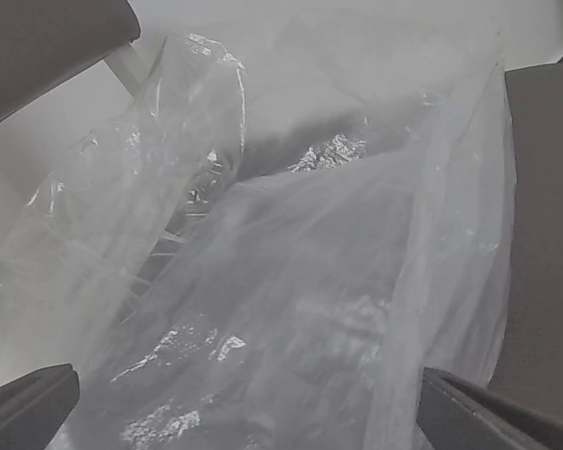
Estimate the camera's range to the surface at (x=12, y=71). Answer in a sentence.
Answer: I'd say 21.5 cm.
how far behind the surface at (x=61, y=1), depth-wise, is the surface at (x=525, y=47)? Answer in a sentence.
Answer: It's 48.5 cm deeper.
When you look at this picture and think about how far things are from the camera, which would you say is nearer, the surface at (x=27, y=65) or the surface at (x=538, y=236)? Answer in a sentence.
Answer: That's the surface at (x=538, y=236).
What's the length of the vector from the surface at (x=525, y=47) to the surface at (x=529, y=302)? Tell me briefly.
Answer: Around 91.3 cm.
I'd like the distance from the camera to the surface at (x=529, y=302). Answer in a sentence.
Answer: I'd estimate 11.9 cm.
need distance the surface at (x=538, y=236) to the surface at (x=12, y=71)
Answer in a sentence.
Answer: I get 34.1 cm.
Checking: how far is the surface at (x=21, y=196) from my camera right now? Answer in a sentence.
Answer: It's 47.1 cm away.
